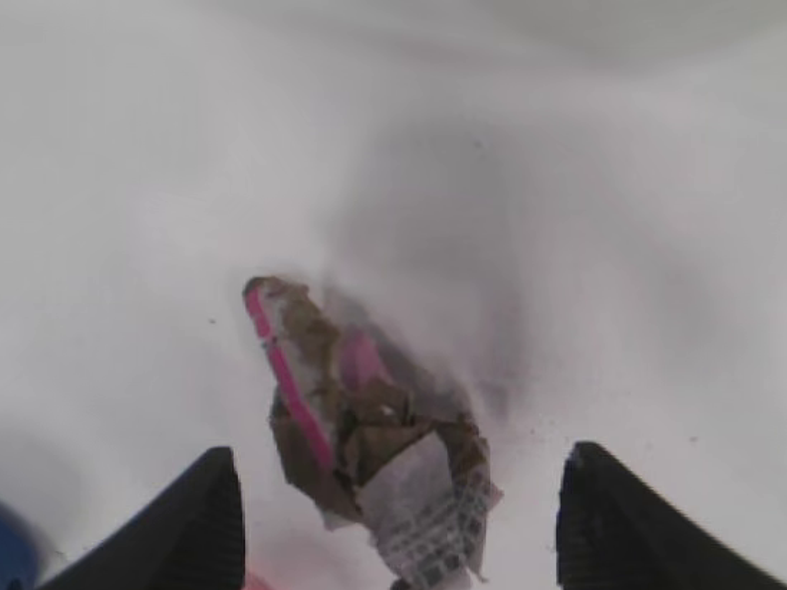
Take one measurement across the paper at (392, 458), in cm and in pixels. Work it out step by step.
True size ≈ 6.3 cm
Edges: (245, 288), (482, 561)
Size in the image = √((482 - 245)² + (561 - 288)²) = 362 px
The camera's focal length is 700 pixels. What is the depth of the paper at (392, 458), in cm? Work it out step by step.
Depth = focal length × true size / size in the image = 700 × 6.3 / 362 = 12.2 cm
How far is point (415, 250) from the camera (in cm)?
13.0
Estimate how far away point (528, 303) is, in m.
0.134
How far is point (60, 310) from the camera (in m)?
0.131
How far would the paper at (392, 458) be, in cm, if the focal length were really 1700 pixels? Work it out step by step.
Depth = focal length × true size / size in the image = 1700 × 6.3 / 362 = 29.6 cm
